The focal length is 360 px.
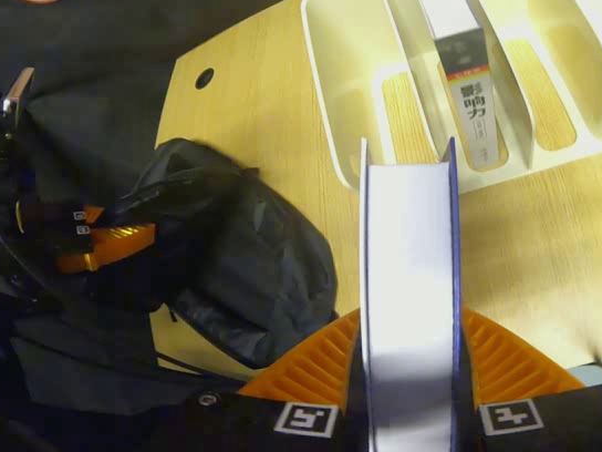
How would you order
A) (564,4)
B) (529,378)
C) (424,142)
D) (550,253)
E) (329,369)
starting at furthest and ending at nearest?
(424,142) → (550,253) → (564,4) → (329,369) → (529,378)

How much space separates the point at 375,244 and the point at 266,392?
0.235ft

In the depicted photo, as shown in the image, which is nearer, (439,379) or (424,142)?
(439,379)

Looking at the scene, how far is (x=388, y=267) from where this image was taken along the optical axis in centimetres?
12.6

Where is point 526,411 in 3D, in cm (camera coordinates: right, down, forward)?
(4.7, 5.4, 6.1)

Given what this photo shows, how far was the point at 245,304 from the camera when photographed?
0.471 meters

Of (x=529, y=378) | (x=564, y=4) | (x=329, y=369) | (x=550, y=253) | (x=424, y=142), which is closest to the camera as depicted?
(x=529, y=378)

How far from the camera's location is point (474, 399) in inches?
3.13

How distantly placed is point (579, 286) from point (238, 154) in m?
0.534

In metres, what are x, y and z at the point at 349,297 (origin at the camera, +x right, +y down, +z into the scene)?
(0.055, 0.101, 0.429)

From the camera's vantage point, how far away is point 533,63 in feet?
1.055

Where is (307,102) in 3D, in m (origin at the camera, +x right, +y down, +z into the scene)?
(0.003, -0.216, 0.523)

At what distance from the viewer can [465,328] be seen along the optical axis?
0.391ft

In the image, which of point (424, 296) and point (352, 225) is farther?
point (352, 225)

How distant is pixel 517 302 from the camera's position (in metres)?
0.314

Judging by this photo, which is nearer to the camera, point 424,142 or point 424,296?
point 424,296

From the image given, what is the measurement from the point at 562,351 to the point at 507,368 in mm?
291

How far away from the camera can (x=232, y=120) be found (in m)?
0.614

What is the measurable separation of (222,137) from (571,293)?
59.4 cm

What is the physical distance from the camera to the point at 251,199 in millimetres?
467

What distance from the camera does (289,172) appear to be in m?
0.513

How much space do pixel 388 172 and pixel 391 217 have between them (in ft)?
0.066

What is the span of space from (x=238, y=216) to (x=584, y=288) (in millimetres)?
427
